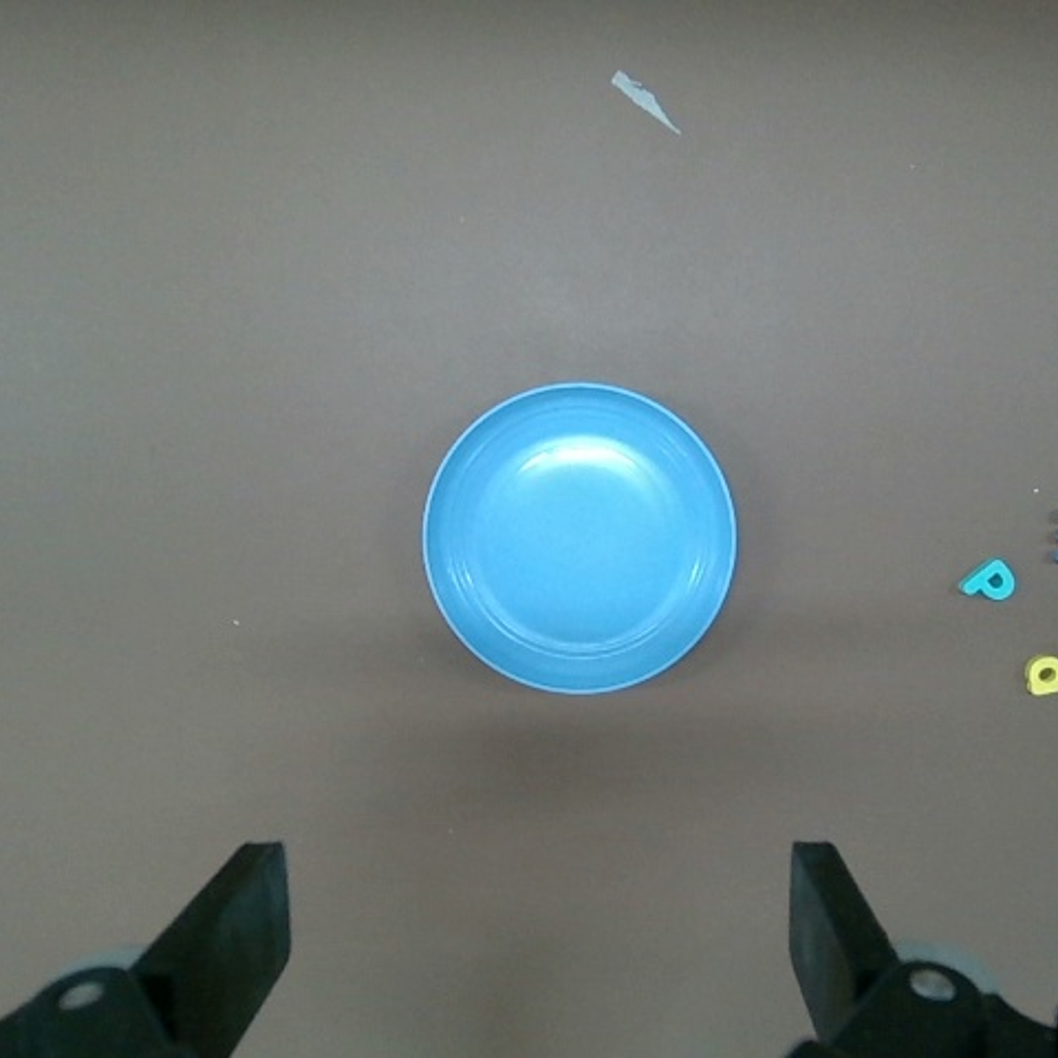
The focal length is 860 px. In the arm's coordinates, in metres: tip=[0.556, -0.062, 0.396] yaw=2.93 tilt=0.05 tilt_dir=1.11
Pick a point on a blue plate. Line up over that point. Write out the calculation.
Blue plate: pixel (583, 541)
Going straight down, the gripper lands at: (587, 551)
Gap right in the picture ≈ -0.003 m
Gap up in the picture ≈ 0.008 m
Picture right, in the arm's axes = (cos(yaw), sin(yaw)) = (cos(2.93), sin(2.93)) = (-0.978, 0.210)
Picture up, in the arm's axes = (-sin(yaw), cos(yaw)) = (-0.210, -0.978)
Move = gap right × picture right + gap up × picture up = -0.003 × (-0.978, 0.210) + 0.008 × (-0.210, -0.978) = (0.001, -0.008) m
Target = tip + move = (0.556, -0.062) + (0.001, -0.008) = (0.557, -0.070) m
Length of the move = √(0.001² + (-0.008)²) = 0.008 m
Lined up to begin with (within 0.02 m)? 0.008 < 0.02, so yes
